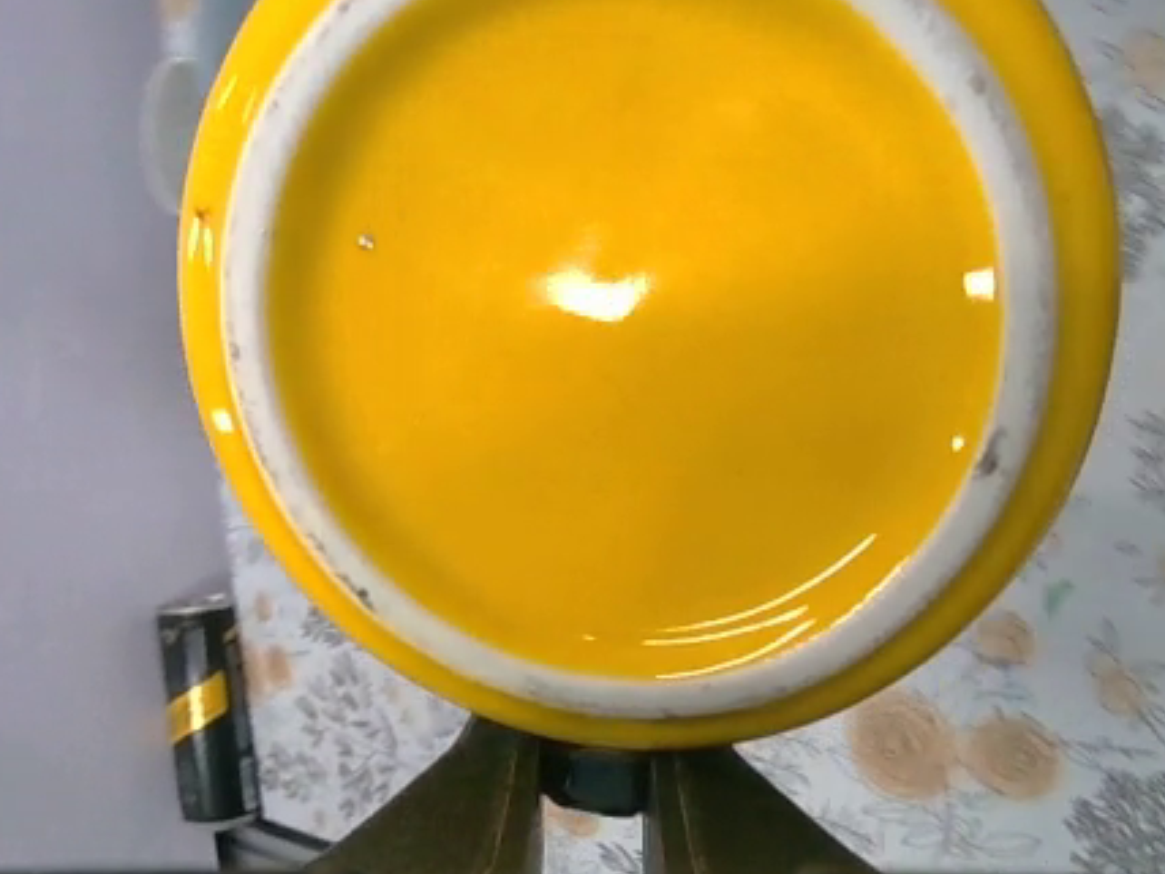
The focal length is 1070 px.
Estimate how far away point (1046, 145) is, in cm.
8.1
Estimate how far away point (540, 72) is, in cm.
8.4
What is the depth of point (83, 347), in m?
0.668
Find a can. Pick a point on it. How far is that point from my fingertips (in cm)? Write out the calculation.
Where the fingertips would meet: pixel (603, 683), depth ≈ 14.9 cm
Can: pixel (197, 627), depth ≈ 68.1 cm
Ahead = object depth − fingertip depth = 68.1 − 14.9 = 53.2 cm
Right of the fingertips ≈ -26.4 cm
Down from the fingertips ≈ 3.3 cm
Total distance = √(ahead² + right² + down²) = √(53.2² + (-26.4)² + 3.3²) = 59.5 cm
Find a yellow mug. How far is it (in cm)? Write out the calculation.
Location: (651, 276)
Edge pixels: (183, 314), (1114, 314)
Apparent size = 1114 − 183 = 931 px
Actual size ≈ 7.8 cm
Depth = focal length × actual size / apparent size = 1070 × 7.8 / 931 = 9.0 cm
